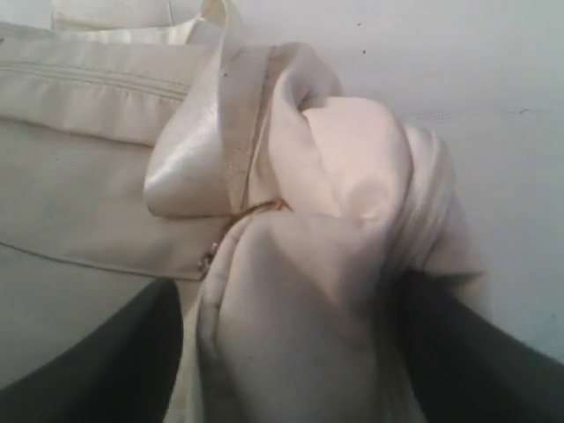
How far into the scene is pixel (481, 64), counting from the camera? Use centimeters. approximately 28.2 cm
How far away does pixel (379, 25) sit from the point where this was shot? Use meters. approximately 0.304 m
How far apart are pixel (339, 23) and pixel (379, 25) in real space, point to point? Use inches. approximately 1.1 in
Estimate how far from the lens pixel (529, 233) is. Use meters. approximately 0.248 m
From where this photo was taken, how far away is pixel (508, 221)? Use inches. approximately 9.9 in
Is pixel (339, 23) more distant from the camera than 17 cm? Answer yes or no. yes
